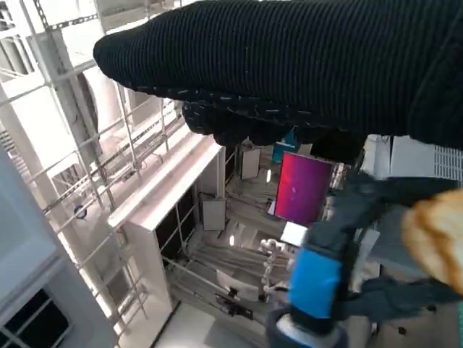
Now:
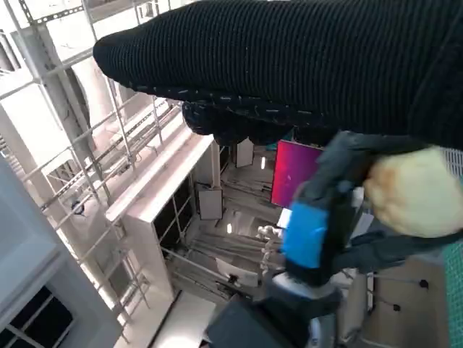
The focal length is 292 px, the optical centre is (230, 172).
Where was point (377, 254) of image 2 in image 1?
moved
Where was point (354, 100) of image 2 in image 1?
on the gripper
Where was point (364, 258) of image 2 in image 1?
moved
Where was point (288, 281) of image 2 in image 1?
moved
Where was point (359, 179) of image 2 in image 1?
moved
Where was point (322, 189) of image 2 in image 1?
moved
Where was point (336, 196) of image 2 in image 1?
moved
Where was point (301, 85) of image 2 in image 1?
on the gripper
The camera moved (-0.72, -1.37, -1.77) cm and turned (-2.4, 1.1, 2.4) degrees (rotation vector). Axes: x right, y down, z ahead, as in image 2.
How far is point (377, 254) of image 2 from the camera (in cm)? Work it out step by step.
Match in image 1: it moved, so can't triangulate
Depth ≈ 21.1 cm
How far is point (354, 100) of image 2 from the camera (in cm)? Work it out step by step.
Match in image 1: it moves with the camera, so can't triangulate
Depth ≈ 8.9 cm
